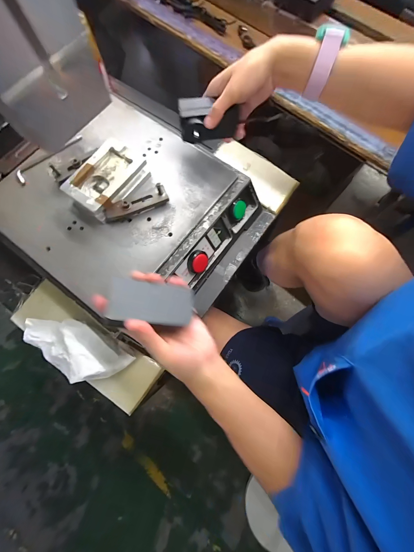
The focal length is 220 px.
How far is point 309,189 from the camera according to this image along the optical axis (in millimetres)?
1037

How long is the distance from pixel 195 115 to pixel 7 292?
485mm

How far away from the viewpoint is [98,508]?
0.858 m

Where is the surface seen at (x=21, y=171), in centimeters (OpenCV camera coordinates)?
(-34.2, -19.3, 42.8)

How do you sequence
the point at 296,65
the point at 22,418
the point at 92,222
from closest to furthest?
the point at 296,65 → the point at 92,222 → the point at 22,418

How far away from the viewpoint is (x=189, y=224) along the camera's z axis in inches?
15.87

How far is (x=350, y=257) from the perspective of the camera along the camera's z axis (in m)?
0.267

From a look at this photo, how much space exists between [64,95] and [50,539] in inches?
54.50

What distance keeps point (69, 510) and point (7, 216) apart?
1.078m

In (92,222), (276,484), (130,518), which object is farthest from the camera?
(130,518)

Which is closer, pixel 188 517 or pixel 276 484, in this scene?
pixel 276 484

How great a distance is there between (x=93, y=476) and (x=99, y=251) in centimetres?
102.7

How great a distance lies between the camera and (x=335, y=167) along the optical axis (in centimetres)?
97.3

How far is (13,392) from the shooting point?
0.983 meters

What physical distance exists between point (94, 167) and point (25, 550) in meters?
1.353

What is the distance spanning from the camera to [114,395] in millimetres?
398

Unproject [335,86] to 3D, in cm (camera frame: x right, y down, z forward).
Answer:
(18.4, -27.0, 31.8)

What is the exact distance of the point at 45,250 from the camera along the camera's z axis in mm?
390

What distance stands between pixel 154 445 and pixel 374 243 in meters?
1.119

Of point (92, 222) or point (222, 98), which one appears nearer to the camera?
point (222, 98)

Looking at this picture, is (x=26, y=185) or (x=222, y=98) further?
(x=26, y=185)

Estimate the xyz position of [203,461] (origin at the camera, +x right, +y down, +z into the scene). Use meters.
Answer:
(-0.009, 0.818, 0.966)

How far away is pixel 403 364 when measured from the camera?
185mm
